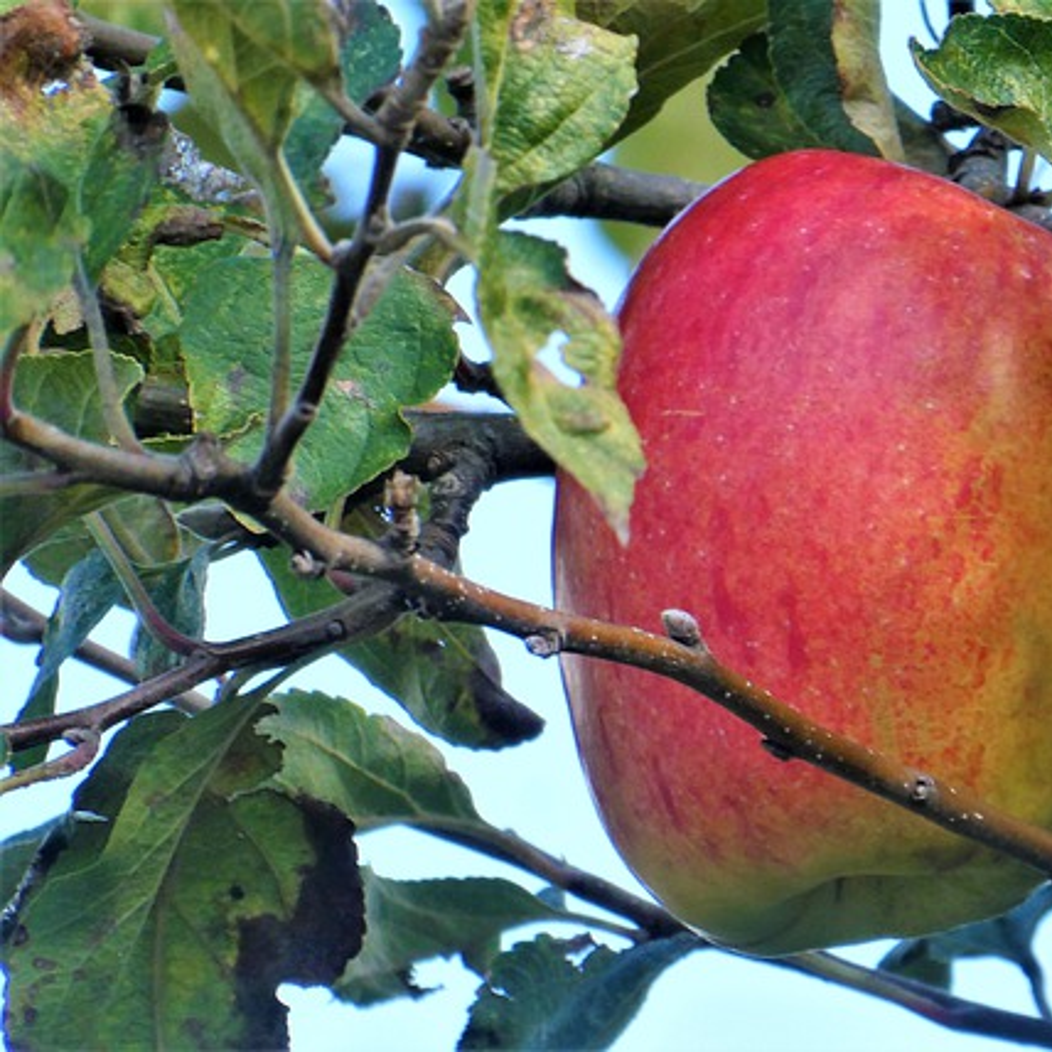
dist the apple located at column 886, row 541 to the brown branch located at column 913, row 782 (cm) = 3
